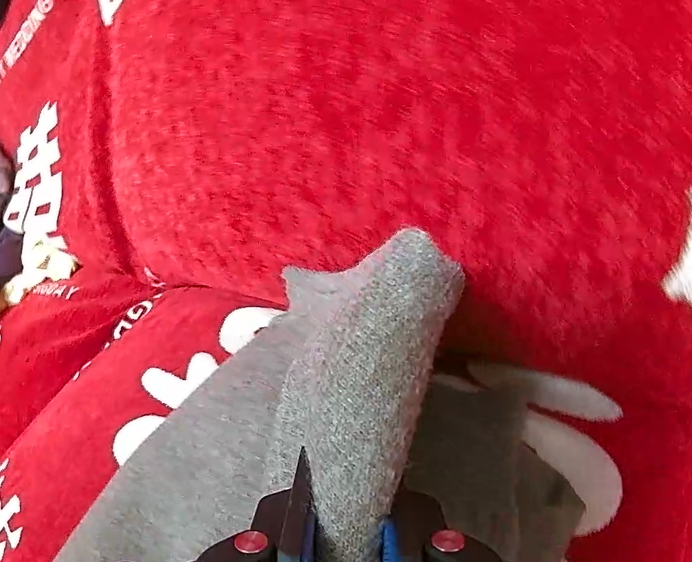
Question: How far from the camera would you say the surface at (366,482) is in cm? Return JSON.
Answer: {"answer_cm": 9.2}

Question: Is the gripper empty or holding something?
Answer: The gripper is closed on a bunched-up piece of cloth.

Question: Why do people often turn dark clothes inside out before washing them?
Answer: To help keep the colour from fading

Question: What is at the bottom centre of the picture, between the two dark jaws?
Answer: It is a pinched fold of soft grey fabric.

Question: When you look at this photo, can you tell me which of the two, the surface at (171,153) or the point at (426,91), is positioned farther away from the camera that took it? Return JSON.
Answer: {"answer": "surface at (171,153)"}

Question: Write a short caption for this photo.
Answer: A gripper lifts a fold of grey fabric from a fuzzy red surface with white designs.

Question: what's the real distance the point at (426,91) to the grey garment at (357,380)
Answer in cm. Return JSON.
Answer: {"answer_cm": 11.6}

Question: Compute the depth of the grey garment at (357,380) in camera coordinates. Answer in cm. Return JSON.
Answer: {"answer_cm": 11.1}

